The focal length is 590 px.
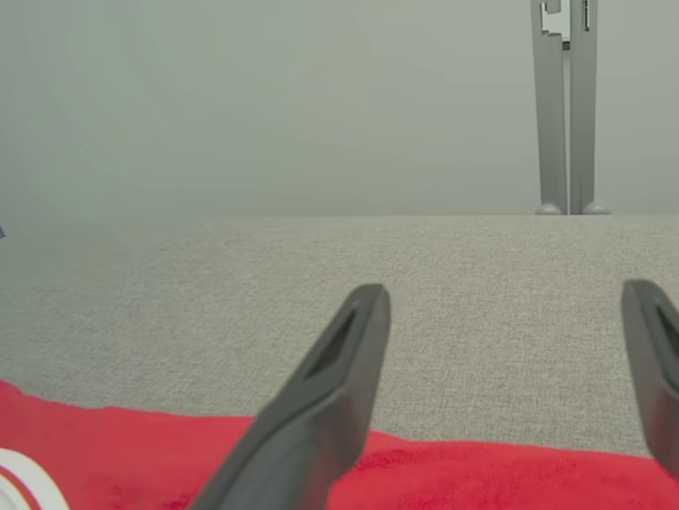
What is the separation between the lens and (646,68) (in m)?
0.641

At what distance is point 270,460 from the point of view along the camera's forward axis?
0.243 feet

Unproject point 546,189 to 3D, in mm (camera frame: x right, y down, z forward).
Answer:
(283, -92, 769)

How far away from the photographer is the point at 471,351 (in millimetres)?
336

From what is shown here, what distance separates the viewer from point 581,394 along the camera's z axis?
287 millimetres

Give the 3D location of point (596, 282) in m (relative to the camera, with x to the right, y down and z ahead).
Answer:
(0.172, 0.019, 0.369)

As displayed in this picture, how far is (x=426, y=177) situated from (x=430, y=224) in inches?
12.78

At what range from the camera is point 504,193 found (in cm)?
79.5

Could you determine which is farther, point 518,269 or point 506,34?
point 506,34

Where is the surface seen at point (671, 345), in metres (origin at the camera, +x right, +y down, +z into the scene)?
(0.050, 0.014, 0.081)

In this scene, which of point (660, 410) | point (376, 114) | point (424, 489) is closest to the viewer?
point (660, 410)

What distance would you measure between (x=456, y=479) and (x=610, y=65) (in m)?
0.592

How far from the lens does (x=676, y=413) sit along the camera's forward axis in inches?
2.84

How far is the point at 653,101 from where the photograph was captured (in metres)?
0.657

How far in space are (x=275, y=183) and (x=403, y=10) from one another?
0.329 meters

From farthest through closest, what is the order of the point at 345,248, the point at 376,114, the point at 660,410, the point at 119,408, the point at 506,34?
1. the point at 376,114
2. the point at 506,34
3. the point at 345,248
4. the point at 119,408
5. the point at 660,410

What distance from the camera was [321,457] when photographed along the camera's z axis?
7.8cm

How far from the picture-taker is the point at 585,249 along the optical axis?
0.417 metres

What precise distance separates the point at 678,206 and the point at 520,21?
0.323 meters

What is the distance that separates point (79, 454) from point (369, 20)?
1.978 feet

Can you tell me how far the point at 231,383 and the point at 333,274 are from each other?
0.120 metres

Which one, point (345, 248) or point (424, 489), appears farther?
point (345, 248)

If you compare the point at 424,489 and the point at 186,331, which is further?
the point at 186,331
